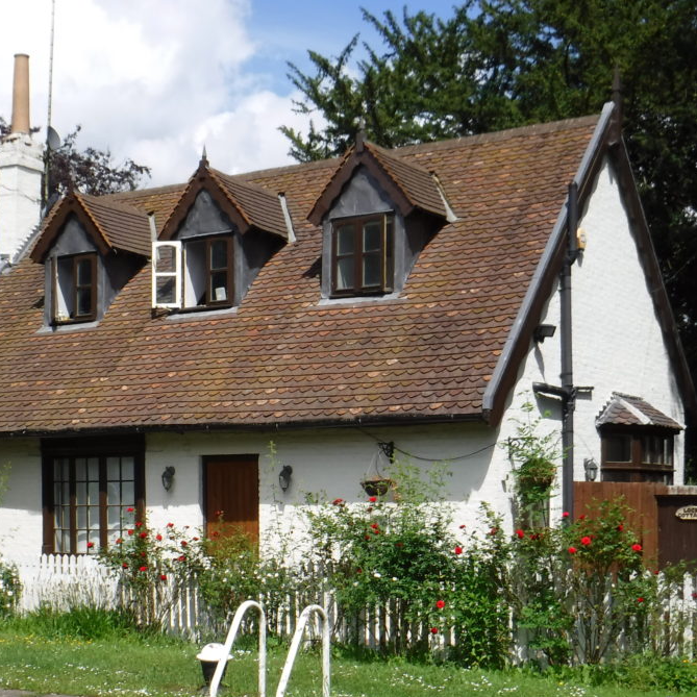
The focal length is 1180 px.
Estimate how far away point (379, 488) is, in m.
12.414
